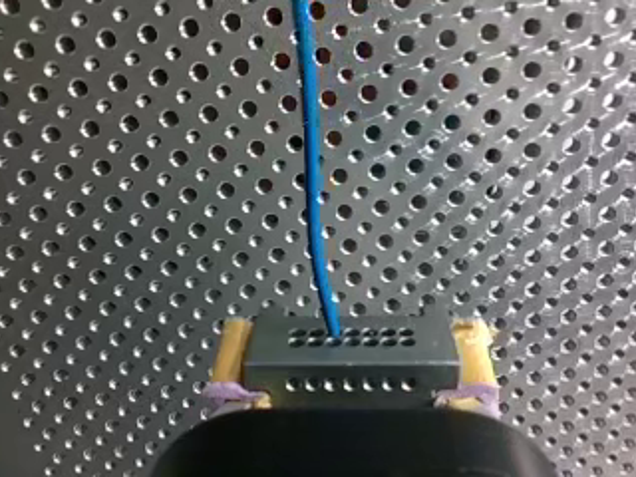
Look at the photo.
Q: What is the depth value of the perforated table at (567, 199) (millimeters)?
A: Around 313 millimeters
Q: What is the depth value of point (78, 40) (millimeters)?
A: Around 292 millimeters
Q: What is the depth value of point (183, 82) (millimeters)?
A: Around 297 millimeters
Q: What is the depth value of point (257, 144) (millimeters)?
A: Around 311 millimeters
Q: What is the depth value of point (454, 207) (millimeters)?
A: Around 316 millimeters
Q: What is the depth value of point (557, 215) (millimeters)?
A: Around 316 millimeters
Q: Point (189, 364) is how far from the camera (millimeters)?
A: Around 356 millimeters
